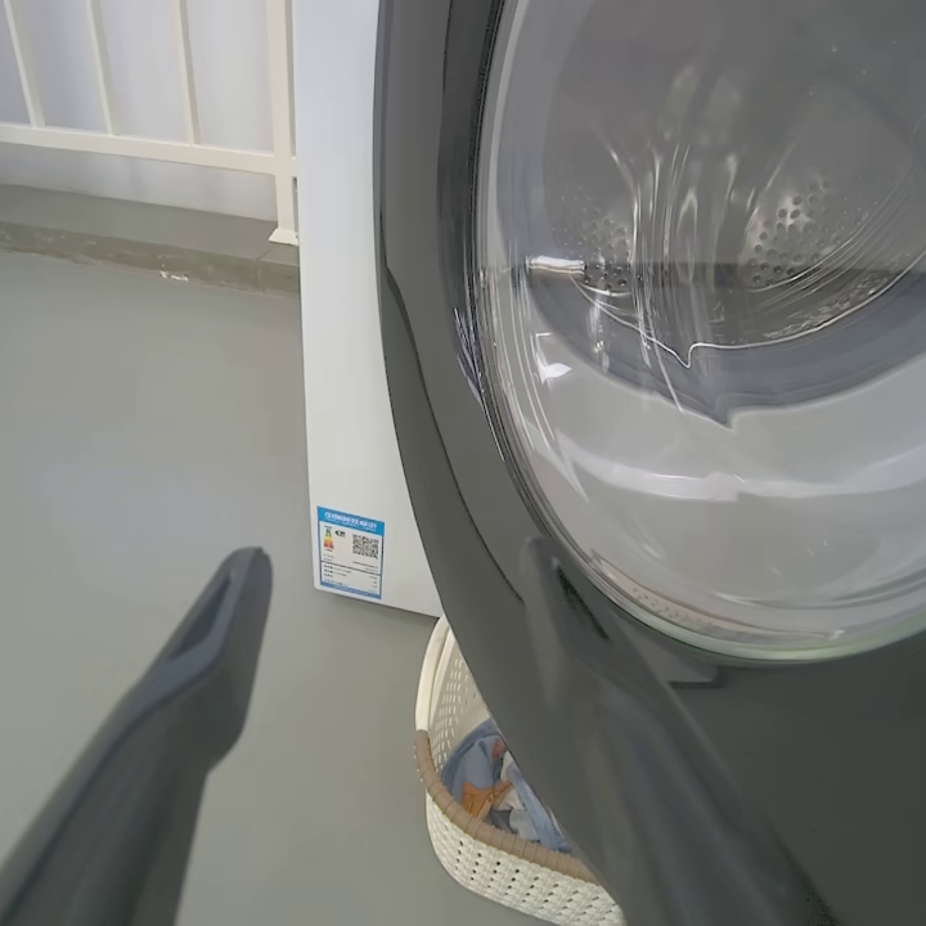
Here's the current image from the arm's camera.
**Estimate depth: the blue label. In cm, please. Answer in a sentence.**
From the viewpoint of this photo, the blue label is 58.0 cm away.

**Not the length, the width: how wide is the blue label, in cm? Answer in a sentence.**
The blue label measures 6.2 cm across.

